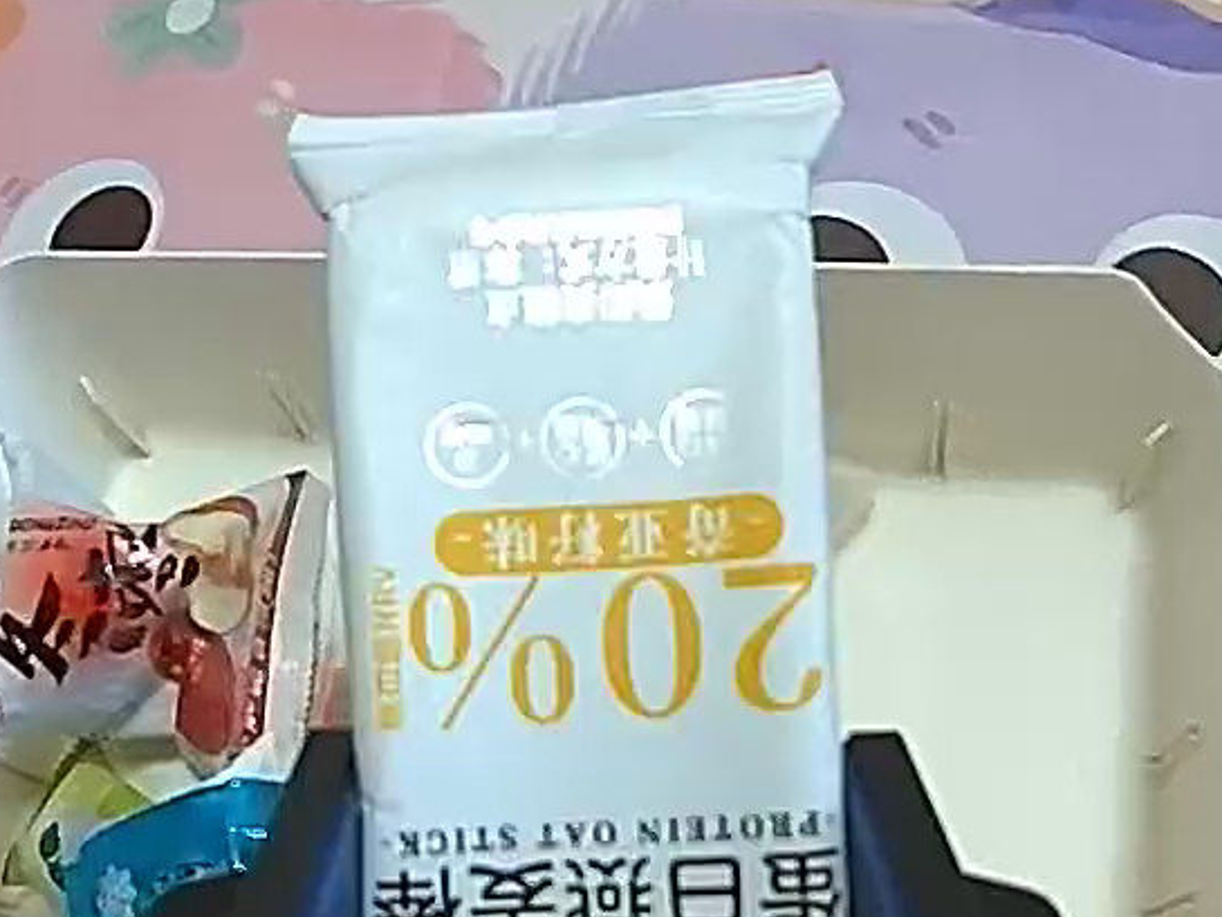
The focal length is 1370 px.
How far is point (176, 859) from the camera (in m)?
0.291
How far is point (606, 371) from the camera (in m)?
0.113
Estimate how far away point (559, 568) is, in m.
0.110
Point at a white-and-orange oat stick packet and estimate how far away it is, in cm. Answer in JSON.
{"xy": [588, 572], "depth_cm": 11.0}
